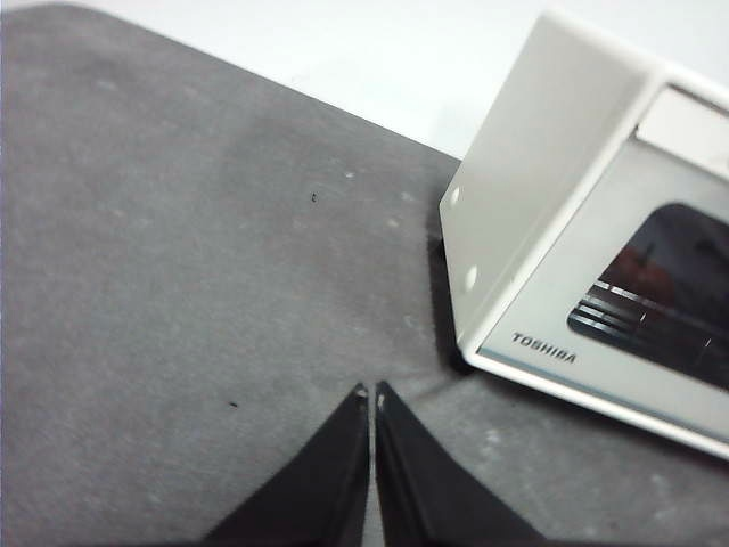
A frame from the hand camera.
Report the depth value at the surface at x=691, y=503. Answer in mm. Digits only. 338
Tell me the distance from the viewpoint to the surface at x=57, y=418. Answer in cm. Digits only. 21.4
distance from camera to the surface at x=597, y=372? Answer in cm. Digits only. 31.5
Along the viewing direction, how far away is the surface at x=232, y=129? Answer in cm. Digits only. 51.0
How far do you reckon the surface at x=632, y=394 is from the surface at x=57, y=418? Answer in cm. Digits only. 31.2
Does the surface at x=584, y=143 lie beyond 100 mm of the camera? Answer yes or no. Yes.
